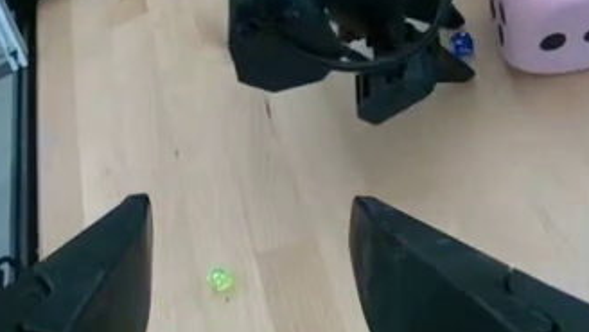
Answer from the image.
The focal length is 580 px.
**I want to know how far the spot at pixel x=210, y=106 is from the spot at pixel x=31, y=221. [centimeters] Number only.**
19.6

**How far apart, point to point, are the spot at pixel x=523, y=329 and the spot at pixel x=575, y=121? [centimeters] Number only.**
40.3

**Report the point-to-point distance between the spot at pixel x=189, y=250 and the spot at pixel x=428, y=219. [centimeters] Number only.**
17.9

**Find the difference in distance from the camera, the spot at pixel x=210, y=106 versus the spot at pixel x=523, y=329. [centimeters] Number only.**
45.3

**If I'm looking through this camera, how far away is the spot at pixel x=575, y=121? [centimeters] Number only.**
43.1

**How much more distant from the viewpoint is the spot at pixel x=108, y=70 than the spot at pixel x=428, y=219? [centimeters] Number only.**
15.2

**What's the z-distance of the spot at pixel x=189, y=250 from the camera? [centimeters] Number only.**
45.7

